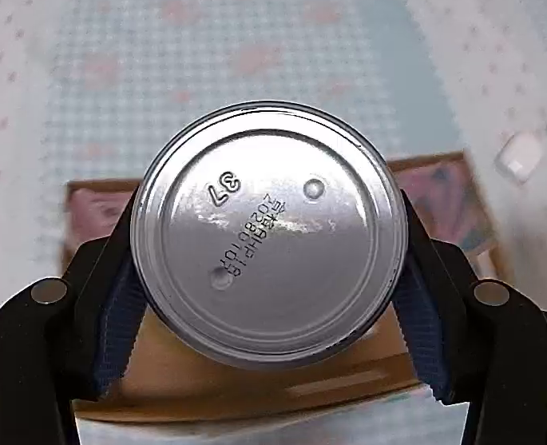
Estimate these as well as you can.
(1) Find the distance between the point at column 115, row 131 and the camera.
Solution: Approximately 41.8 cm
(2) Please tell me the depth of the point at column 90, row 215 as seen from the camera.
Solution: Approximately 31.7 cm
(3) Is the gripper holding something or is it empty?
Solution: The gripper is holding something between its two jaws.
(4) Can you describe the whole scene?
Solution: A gripper with black jaws grips a metal can whose silver end, marked with printed and embossed characters, faces the camera. Behind it is a brown box or tray with some pink material visible at its corners, resting on a pale cloth with blue checks and pink patterns. A small white object lies on the cloth off to the right.
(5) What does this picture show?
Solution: A black two-jawed gripper holds a round silver metal can, with its flat end facing the camera, above a brown box or tray on a patterned cloth.
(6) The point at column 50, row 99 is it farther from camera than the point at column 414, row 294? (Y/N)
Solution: Y
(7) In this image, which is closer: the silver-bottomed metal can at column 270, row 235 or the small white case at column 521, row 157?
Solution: The silver-bottomed metal can
